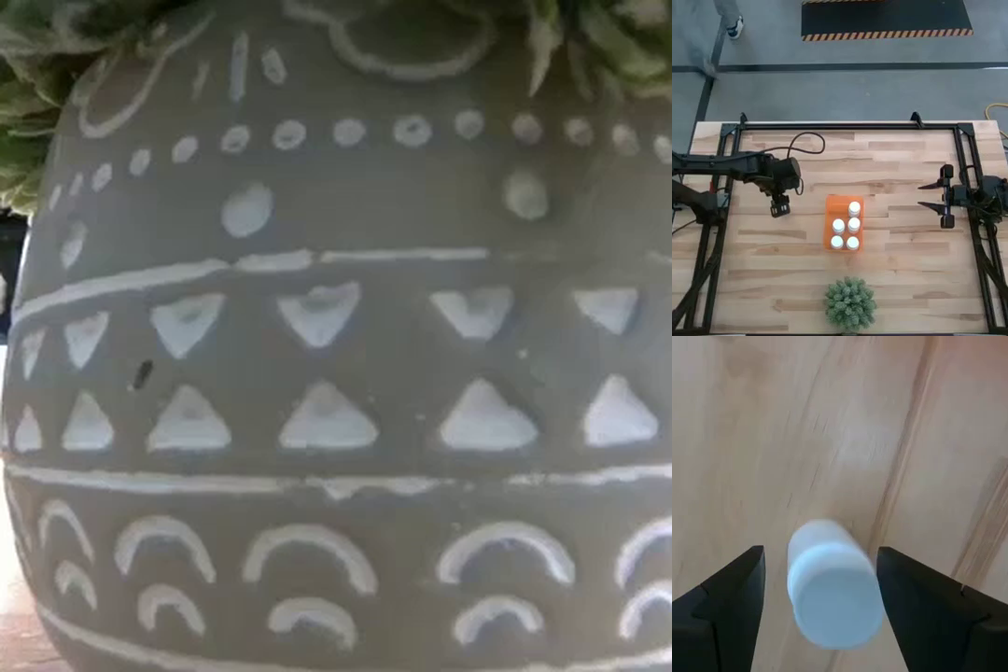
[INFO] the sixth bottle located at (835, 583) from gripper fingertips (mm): 11
